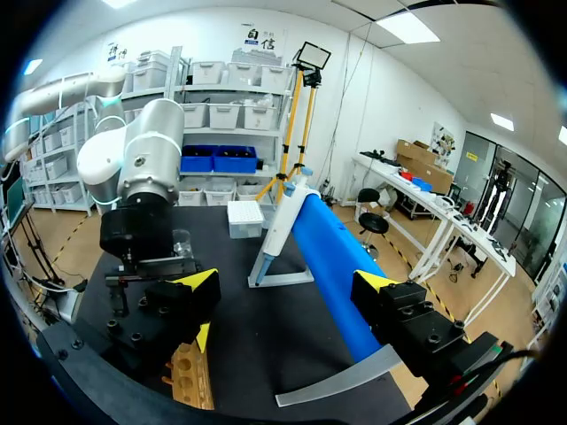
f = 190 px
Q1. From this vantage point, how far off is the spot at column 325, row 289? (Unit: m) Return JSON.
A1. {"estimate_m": 0.179}

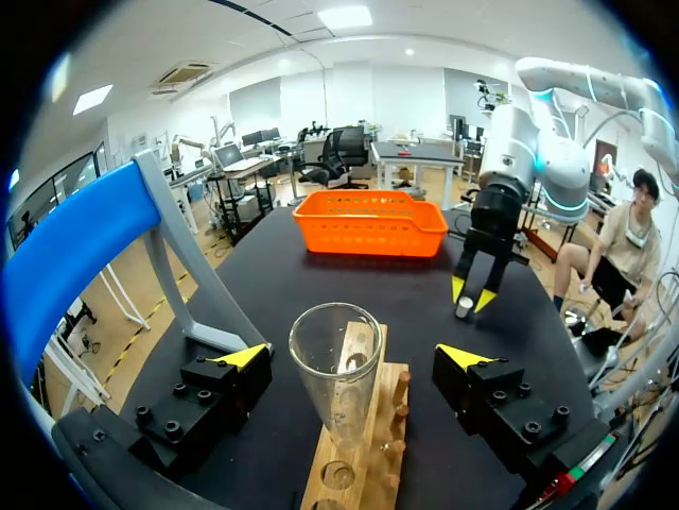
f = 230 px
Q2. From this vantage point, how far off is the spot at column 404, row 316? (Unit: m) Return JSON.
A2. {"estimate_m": 0.312}

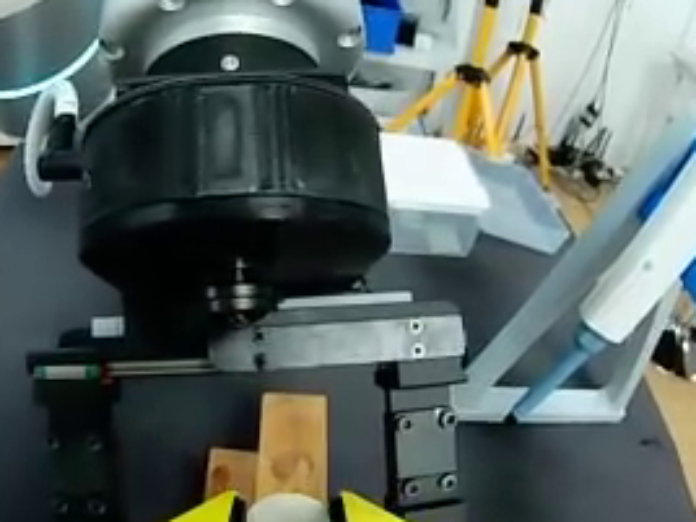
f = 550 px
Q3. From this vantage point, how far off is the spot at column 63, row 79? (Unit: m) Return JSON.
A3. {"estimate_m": 0.249}

